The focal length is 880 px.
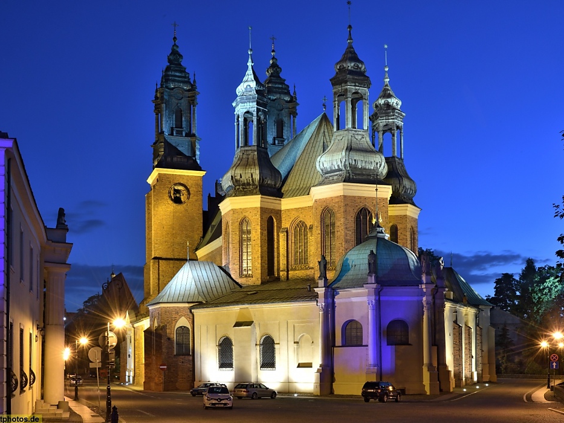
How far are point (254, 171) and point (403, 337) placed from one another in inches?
706

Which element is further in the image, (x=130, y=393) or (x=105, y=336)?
(x=130, y=393)

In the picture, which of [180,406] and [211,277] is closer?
[180,406]

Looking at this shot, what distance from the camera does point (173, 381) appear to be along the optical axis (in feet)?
198

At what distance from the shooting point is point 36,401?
3293cm

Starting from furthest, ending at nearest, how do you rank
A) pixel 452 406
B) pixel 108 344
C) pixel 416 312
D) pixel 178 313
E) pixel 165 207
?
pixel 165 207 → pixel 178 313 → pixel 416 312 → pixel 452 406 → pixel 108 344

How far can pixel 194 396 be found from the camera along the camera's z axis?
5366 cm

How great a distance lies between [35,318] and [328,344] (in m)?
24.8

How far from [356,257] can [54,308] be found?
2328cm

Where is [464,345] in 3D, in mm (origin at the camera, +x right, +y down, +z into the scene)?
(13051, 9615, 62597)

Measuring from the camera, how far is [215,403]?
3919 centimetres

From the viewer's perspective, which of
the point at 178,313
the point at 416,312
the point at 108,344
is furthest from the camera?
the point at 178,313

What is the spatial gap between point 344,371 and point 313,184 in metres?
16.0

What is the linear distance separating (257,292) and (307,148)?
1233cm

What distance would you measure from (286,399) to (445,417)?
1672 cm

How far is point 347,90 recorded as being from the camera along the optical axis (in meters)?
59.4

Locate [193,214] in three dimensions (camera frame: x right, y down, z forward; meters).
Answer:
(-7.76, 0.24, 77.29)

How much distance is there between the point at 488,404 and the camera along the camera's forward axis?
4176cm

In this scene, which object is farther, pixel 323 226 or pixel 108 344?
pixel 323 226

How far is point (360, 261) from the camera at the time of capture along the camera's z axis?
2108 inches

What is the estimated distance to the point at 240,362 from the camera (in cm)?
5741

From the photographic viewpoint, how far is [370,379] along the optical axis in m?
50.0

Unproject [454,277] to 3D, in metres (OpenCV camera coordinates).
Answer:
(13.90, 5.27, 70.40)
